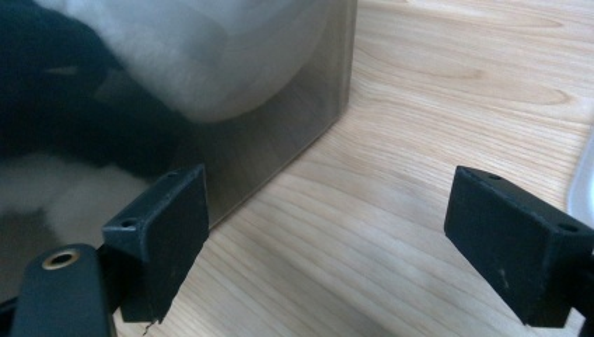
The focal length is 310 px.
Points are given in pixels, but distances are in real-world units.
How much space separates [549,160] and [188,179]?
15.4 cm

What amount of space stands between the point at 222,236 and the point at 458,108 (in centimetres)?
13.9

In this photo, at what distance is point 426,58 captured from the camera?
0.189 meters

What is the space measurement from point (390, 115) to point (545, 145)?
0.237 feet

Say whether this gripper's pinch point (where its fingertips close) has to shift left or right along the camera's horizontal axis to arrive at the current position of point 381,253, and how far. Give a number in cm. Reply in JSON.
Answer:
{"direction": "right", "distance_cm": 2.7}

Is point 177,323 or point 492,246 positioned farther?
point 177,323

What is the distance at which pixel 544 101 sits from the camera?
0.509ft

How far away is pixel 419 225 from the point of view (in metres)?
0.130

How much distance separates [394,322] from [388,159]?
7.4 centimetres

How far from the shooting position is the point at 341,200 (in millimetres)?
144

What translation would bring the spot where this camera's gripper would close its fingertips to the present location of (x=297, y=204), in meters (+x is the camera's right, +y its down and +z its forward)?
(-0.008, 0.011, 0.034)

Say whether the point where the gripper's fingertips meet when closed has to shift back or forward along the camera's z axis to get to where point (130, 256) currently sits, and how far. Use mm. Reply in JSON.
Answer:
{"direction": "back", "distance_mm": 50}

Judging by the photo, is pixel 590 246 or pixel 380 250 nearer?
pixel 590 246

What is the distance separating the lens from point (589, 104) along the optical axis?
150 millimetres

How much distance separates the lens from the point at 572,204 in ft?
0.403

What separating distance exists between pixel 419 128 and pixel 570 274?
0.349ft

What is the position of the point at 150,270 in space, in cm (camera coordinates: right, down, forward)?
(-3.1, 2.2, 6.4)

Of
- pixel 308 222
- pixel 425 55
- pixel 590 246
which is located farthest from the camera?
pixel 425 55

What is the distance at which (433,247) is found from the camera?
124 mm

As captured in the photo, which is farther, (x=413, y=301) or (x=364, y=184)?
(x=364, y=184)

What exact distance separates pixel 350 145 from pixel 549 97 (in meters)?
0.105

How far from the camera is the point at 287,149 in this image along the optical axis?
0.502ft

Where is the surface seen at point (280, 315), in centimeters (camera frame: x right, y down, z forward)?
(-0.6, 5.8, 11.9)

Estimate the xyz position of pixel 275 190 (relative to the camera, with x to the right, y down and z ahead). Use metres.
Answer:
(-0.011, 0.011, 0.153)

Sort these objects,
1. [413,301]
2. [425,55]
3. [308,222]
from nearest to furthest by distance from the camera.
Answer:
[413,301] → [308,222] → [425,55]

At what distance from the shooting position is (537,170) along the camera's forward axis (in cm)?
13.5

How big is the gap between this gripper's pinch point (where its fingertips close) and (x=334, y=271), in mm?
39
